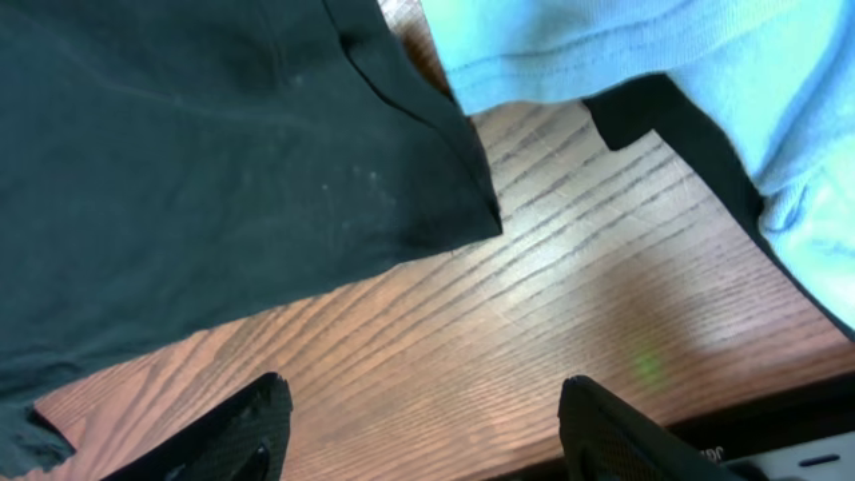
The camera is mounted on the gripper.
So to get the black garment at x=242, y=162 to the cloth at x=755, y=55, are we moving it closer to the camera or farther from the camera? closer
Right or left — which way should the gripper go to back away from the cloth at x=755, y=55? left
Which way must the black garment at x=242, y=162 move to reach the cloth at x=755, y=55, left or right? right
